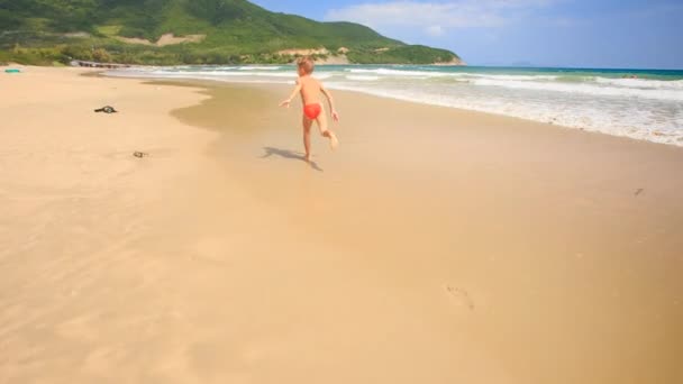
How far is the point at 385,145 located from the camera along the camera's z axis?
6668mm

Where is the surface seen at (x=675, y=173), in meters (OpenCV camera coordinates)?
(4.41, -0.24, 4.87)

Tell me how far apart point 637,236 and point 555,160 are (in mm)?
2664

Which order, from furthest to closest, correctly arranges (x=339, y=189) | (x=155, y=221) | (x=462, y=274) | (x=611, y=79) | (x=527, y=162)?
1. (x=611, y=79)
2. (x=527, y=162)
3. (x=339, y=189)
4. (x=155, y=221)
5. (x=462, y=274)

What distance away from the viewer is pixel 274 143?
22.6 feet

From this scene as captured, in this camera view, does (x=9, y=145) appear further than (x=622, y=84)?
No

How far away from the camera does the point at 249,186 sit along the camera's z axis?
14.7ft

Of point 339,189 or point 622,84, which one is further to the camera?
point 622,84

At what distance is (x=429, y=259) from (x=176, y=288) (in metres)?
1.81

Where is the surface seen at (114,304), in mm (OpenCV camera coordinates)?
(-1376, 683, 2232)

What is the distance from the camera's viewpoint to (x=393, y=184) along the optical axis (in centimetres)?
461

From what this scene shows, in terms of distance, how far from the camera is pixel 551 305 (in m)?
2.29

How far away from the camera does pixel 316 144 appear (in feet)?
22.5

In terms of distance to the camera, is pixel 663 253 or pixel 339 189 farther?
pixel 339 189

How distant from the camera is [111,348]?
191 cm

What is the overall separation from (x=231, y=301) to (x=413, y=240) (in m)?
1.58

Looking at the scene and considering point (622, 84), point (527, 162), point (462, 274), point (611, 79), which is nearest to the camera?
point (462, 274)

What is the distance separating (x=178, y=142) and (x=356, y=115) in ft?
16.7

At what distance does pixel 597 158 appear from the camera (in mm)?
5637

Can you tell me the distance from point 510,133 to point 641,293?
5790 millimetres

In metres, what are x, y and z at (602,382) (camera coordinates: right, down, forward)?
(1.24, 0.90, 1.75)

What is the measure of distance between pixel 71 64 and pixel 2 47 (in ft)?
107

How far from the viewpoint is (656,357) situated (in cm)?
190
